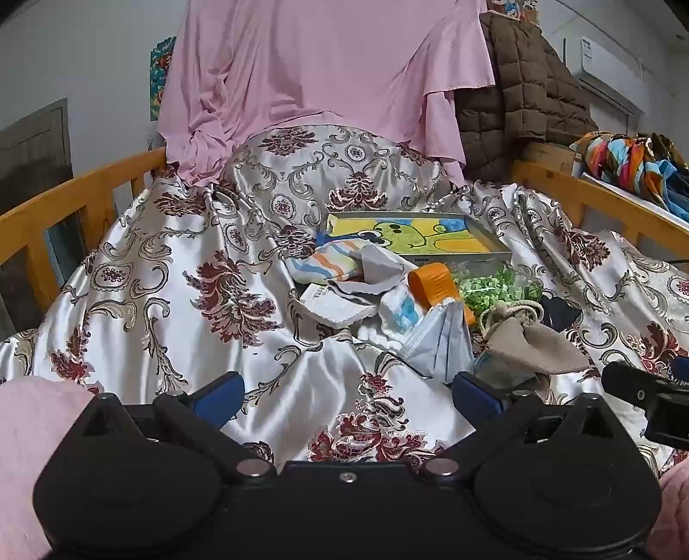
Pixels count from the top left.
Operator: Distance of the spot at pixel [381, 74] from the lens? Give it in meters. Roughly is fine. Number only.
Robot: 1.03
Operator: The spot at pixel [290, 430] — depth? Give it in meters. Roughly is fine. Number only.
Robot: 0.23
Operator: depth of the spot at pixel [575, 178]
Give it in meters. Roughly is fine. Number only.
Robot: 0.64
Operator: Please tell me whether the spot at pixel [157, 269] or the spot at pixel [296, 446] is farther from the camera.
Robot: spot at pixel [157, 269]
